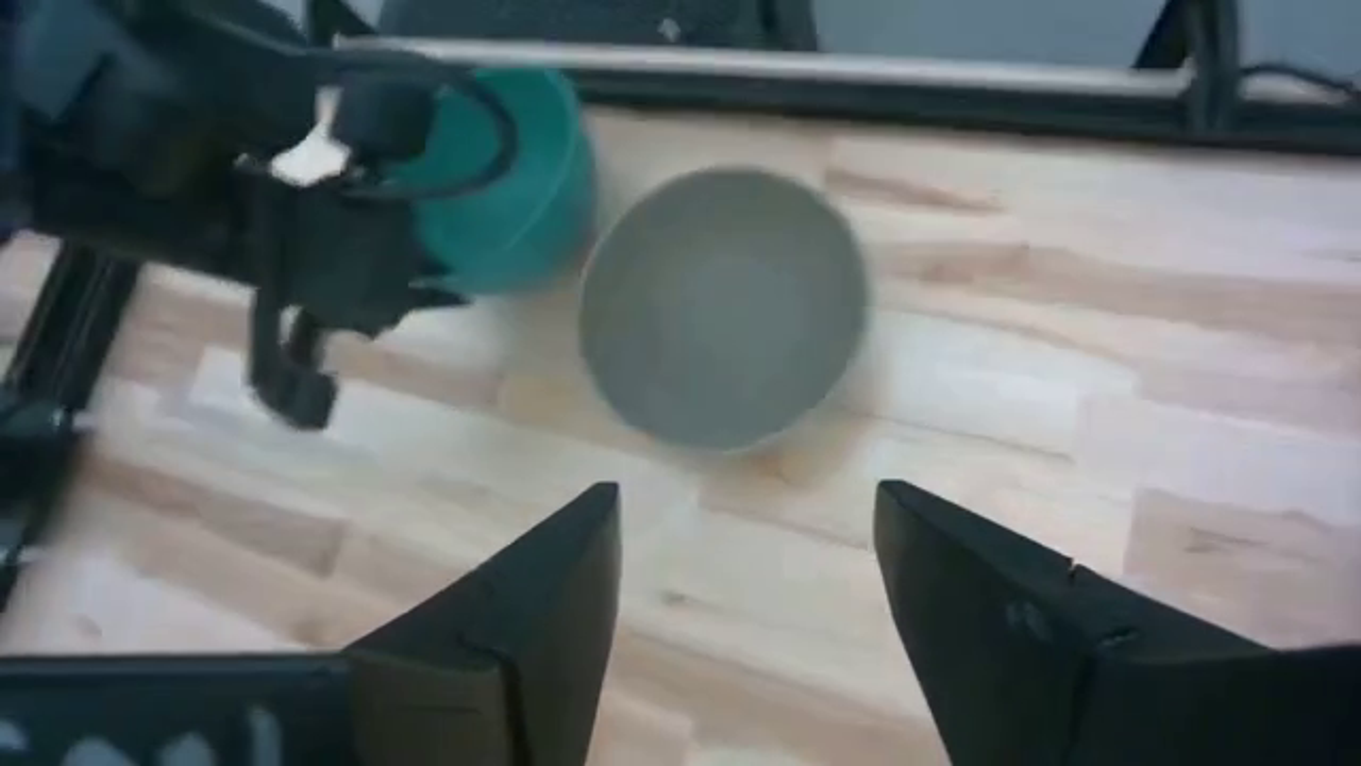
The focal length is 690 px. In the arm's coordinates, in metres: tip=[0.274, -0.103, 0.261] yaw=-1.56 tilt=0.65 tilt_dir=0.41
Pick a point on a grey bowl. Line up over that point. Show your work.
Grey bowl: at (724, 309)
Going straight down, the gripper lands at: (850, 533)
Gap right in the picture ≈ -0.061 m
Gap up in the picture ≈ 0.123 m
Picture right, in the arm's axes = (cos(yaw), sin(yaw)) = (cos(-1.56), sin(-1.56)) = (0.011, -1.000)
Picture up, in the arm's axes = (-sin(yaw), cos(yaw)) = (1.000, 0.011)
Move = gap right × picture right + gap up × picture up = -0.061 × (0.011, -1.000) + 0.123 × (1.000, 0.011) = (0.122, 0.062) m
Target = tip + move = (0.274, -0.103) + (0.122, 0.062) = (0.396, -0.041) m
Distance to move = √(0.122² + 0.062²) = 0.137 m
Lined up already (within 0.02 m)? 0.137 ≥ 0.02, so no
